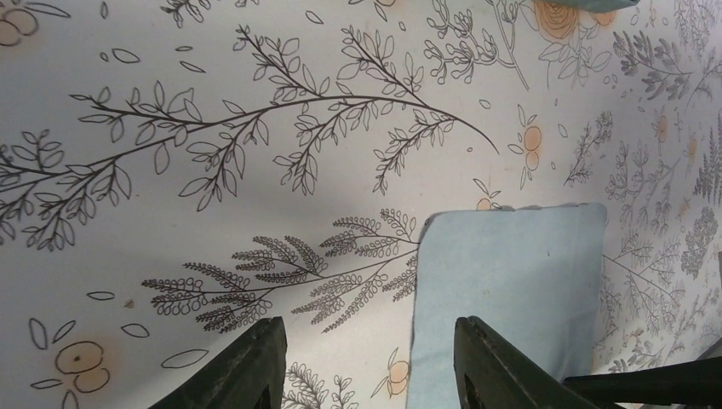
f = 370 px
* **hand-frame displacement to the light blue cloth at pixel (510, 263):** Right 6.5 cm, then down 2.4 cm, then forward 7.0 cm.
